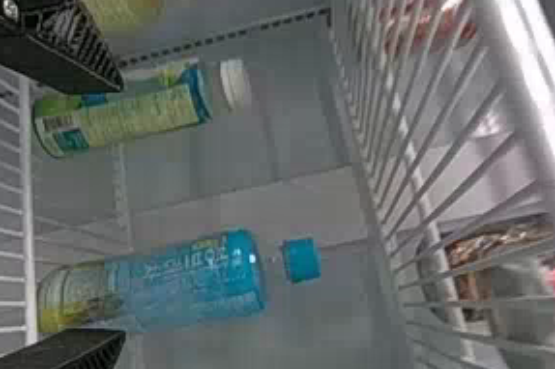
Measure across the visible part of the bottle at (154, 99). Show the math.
True span: about 17.9 cm
Edges: (34, 128), (247, 78)
Apparent span = sqrt((247 - 34)^2 + (128 - 78)^2) = 219 px
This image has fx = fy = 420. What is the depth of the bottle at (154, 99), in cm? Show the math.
Distance = focal length * true span / apparent span = 420 * 17.9 / 219 = 34.3 cm
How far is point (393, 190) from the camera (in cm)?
41.9
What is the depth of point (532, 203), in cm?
43.8
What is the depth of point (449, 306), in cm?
24.1
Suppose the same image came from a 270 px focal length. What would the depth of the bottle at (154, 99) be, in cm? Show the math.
Distance = focal length * true span / apparent span = 270 * 17.9 / 219 = 22.1 cm
